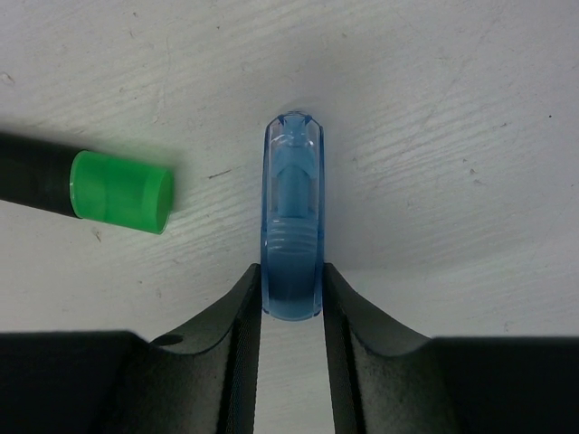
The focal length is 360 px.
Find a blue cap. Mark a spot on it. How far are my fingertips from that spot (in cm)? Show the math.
Where the fingertips would meet: pixel (293, 265), depth ~ 14.9 cm
Blue cap: pixel (292, 201), depth ~ 12.6 cm
Forward = object depth - fingertip depth = 12.6 - 14.9 = -2.3 cm
Right of the fingertips ~ 0.0 cm
Down from the fingertips ~ -2.5 cm
Distance = sqrt(forward**2 + right**2 + down**2) = sqrt((-2.3)**2 + 0.0**2 + (-2.5)**2) = 3.4 cm
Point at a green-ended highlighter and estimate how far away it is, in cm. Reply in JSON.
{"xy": [45, 175], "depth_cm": 12.6}
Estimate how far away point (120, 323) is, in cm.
17.3
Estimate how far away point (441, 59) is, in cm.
11.8
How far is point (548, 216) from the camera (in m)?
0.139
